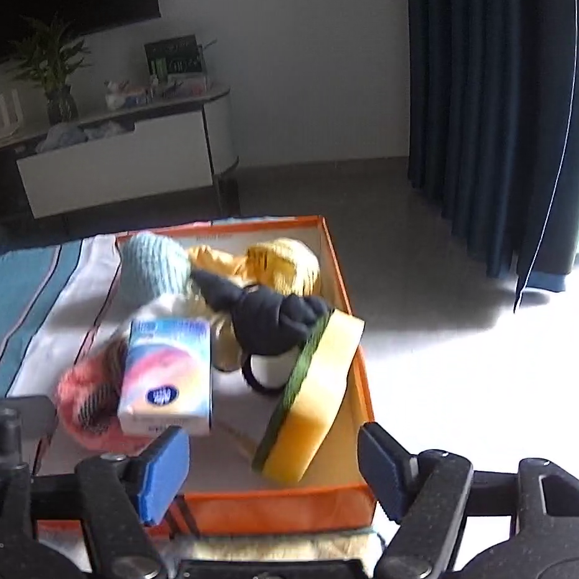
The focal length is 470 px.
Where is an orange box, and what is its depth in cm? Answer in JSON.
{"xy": [281, 500], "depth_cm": 23.0}
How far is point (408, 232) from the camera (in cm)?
136.2
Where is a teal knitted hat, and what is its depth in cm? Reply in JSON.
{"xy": [153, 270], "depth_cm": 40.9}
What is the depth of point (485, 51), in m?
0.912
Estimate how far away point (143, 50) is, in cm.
141.0
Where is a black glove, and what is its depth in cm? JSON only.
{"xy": [268, 316], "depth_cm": 29.6}
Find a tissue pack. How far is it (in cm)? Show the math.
Pixel: (169, 372)
Edge pixels: (122, 376), (211, 376)
Size in the image = 211 - 122 = 89 px
Actual size: about 5.3 cm
Depth = focal length * actual size / size in the image = 470 * 5.3 / 89 = 28.0 cm
